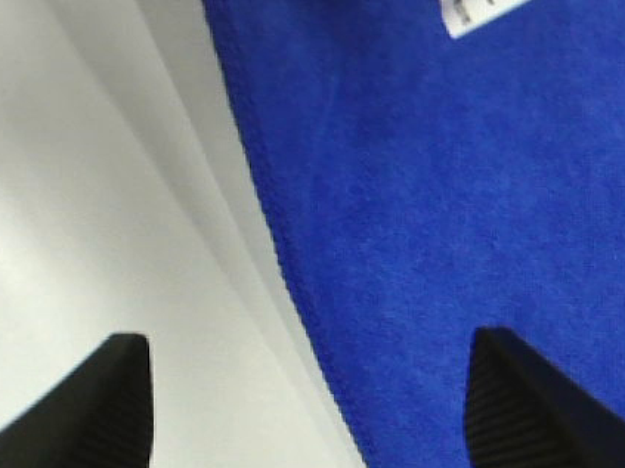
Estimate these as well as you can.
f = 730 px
Input: What's the camera's distance to the towel near (547, 239) (millimetres)?
Output: 203 millimetres.
Input: Operator check: the towel near (547, 239) left or right of TCP?
Output: Right.
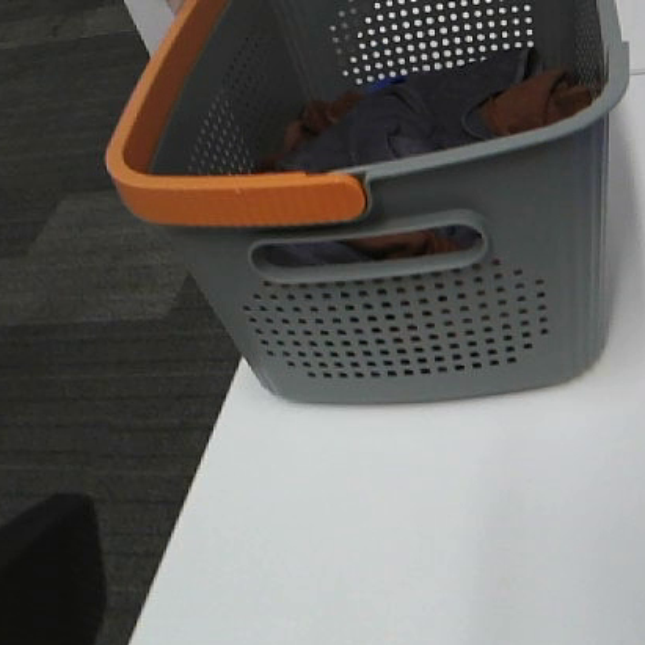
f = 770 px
Input: What's the camera's distance to the orange handle near (222, 189) (millimetres)?
Output: 350 millimetres.
Input: Operator check: the orange handle near (222, 189) left or right of TCP?
Output: Left.
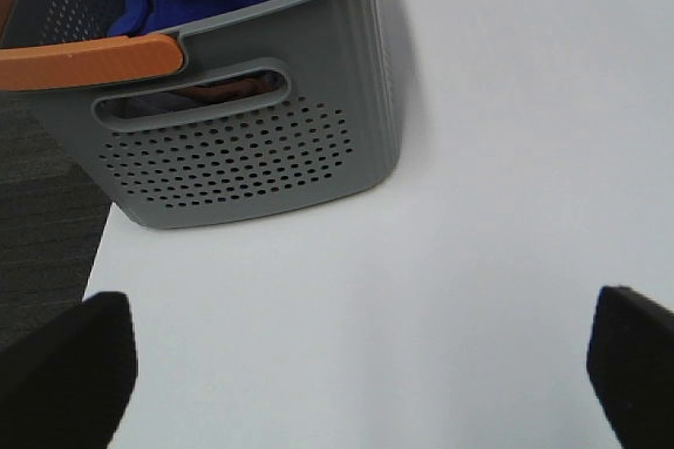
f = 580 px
Input: What's the camera's distance to the grey perforated basket near (242, 157) (millimetres)?
Output: 398 millimetres.
Input: Operator check: the grey perforated basket near (242, 157) left or right of TCP?
Output: Left.
